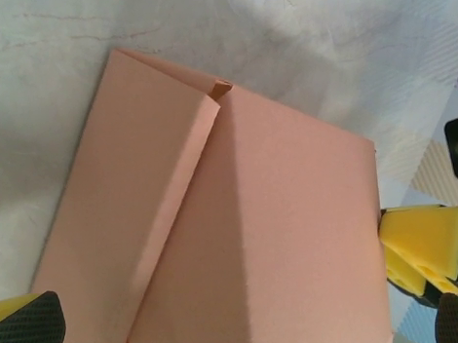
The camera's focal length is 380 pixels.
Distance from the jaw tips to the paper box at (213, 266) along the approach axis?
1.2 cm
